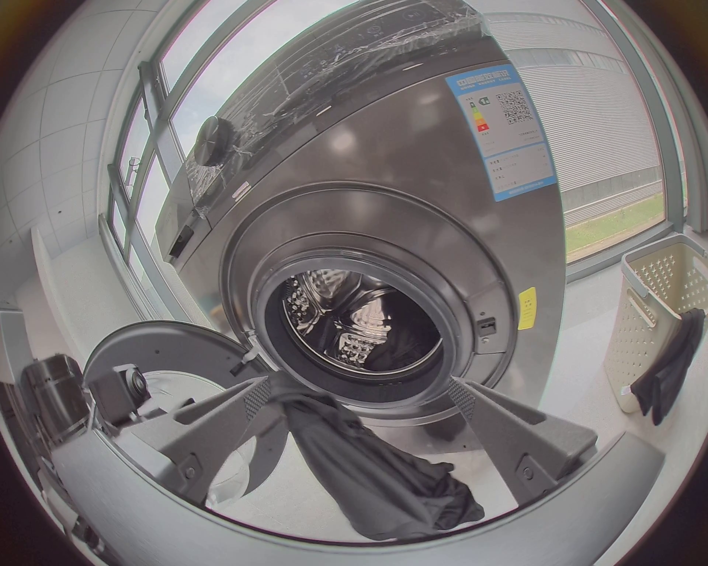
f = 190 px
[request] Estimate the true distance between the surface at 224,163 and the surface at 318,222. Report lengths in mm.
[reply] 129mm
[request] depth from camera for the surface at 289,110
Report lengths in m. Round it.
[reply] 0.13m
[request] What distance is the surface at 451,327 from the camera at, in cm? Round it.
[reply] 20cm
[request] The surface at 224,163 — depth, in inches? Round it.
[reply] 6in
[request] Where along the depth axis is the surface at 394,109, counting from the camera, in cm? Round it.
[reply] 12cm
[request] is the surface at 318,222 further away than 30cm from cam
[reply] nope
